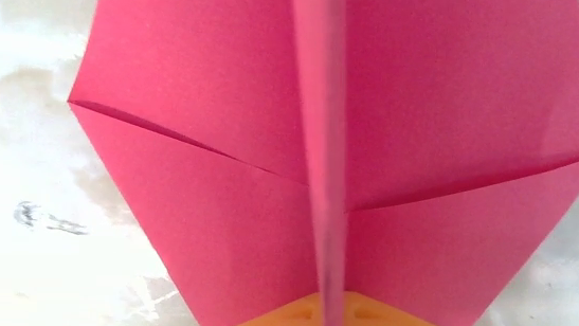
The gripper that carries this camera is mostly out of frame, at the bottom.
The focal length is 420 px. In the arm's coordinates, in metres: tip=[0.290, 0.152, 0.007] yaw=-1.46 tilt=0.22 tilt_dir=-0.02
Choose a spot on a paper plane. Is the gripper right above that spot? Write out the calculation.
Paper plane: pixel (451, 88)
Where the gripper would land: (336, 309)
Gap right in the image ≈ 0.023 m
Gap up in the image ≈ 0.050 m
Image right, in the arm's axes = (cos(yaw), sin(yaw)) = (cos(-1.46), sin(-1.46)) = (0.111, -0.994)
Image up, in the arm's axes = (-sin(yaw), cos(yaw)) = (0.994, 0.111)
Move = gap right * image right + gap up * image up = 0.023 * (0.111, -0.994) + 0.050 * (0.994, 0.111) = (0.052, -0.017) m
New position = tip + move = (0.290, 0.152) + (0.052, -0.017) = (0.342, 0.135) m
Length of the move = sqrt(0.052^2 + (-0.017)^2) = 0.055 m
Lined up (within 0.02 m)? 0.055 >= 0.02, so no
